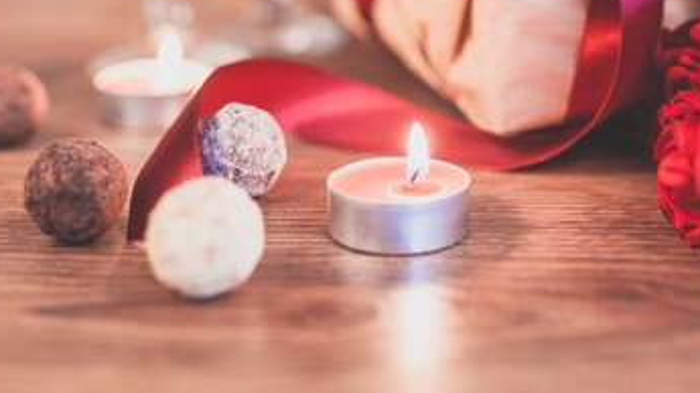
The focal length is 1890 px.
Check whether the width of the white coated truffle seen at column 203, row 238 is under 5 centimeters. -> yep
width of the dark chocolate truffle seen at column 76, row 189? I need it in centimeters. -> about 2.8 centimeters
